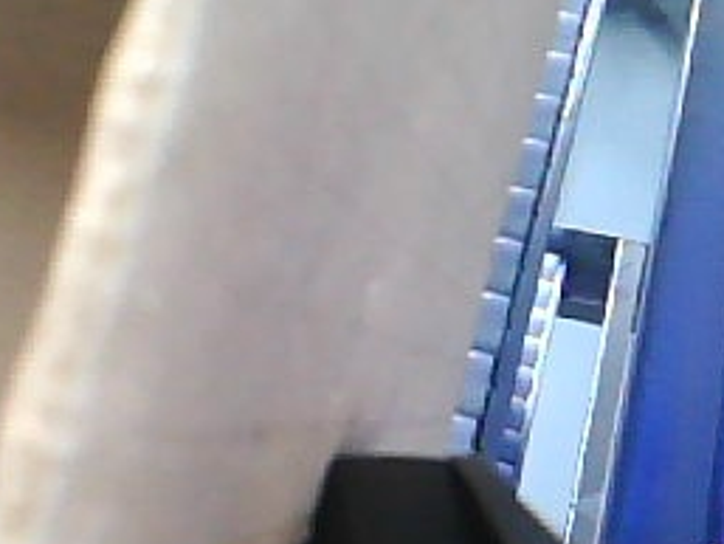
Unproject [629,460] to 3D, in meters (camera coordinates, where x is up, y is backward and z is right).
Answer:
(-0.070, -0.551, 0.098)

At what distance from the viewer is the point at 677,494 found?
0.523 meters

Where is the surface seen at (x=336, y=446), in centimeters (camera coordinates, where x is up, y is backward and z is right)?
(-1.3, -10.9, -0.2)

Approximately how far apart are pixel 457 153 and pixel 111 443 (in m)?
0.085

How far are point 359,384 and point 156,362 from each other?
49 millimetres

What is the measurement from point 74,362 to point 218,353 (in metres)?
0.012

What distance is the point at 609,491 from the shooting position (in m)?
0.547

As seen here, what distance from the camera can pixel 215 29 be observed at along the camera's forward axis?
6.9 cm

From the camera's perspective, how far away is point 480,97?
0.497ft

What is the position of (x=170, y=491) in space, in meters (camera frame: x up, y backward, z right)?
(-0.011, -0.071, -0.010)

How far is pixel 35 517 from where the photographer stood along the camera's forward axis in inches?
2.52

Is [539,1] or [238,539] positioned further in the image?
[539,1]

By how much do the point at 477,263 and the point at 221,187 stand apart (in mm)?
128

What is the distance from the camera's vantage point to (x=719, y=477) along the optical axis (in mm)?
513

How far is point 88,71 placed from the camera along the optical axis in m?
0.328

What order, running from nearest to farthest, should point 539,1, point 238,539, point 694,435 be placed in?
point 238,539, point 539,1, point 694,435

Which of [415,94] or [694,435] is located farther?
[694,435]

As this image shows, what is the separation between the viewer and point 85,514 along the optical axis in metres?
0.065

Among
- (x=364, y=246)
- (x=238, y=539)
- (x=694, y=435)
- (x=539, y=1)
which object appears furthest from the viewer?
(x=694, y=435)

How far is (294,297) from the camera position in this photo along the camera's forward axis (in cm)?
8.8

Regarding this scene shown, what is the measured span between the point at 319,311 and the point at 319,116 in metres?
0.016

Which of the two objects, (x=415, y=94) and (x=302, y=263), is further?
(x=415, y=94)

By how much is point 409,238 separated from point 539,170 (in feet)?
1.350
